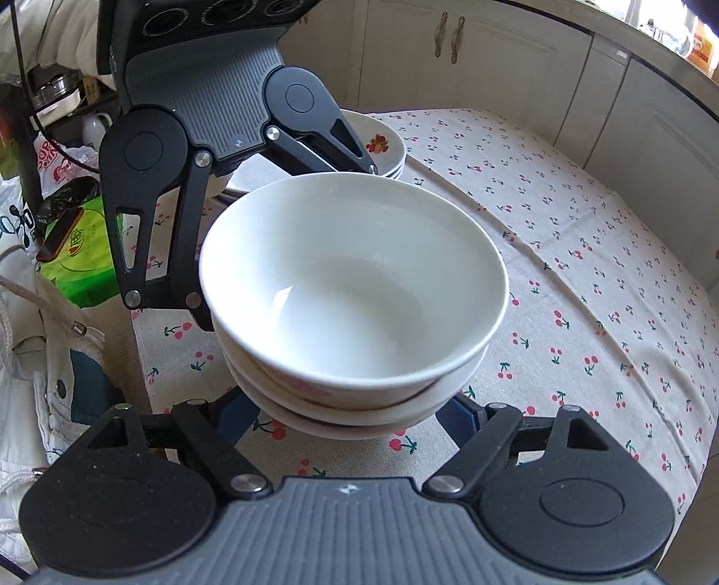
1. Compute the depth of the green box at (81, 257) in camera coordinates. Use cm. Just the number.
50.2
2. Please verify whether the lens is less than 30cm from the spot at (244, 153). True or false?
true
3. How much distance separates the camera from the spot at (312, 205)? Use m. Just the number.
0.136
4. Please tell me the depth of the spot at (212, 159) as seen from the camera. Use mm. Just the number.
132
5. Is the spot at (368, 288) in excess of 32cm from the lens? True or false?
false
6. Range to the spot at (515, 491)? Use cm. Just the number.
5.0
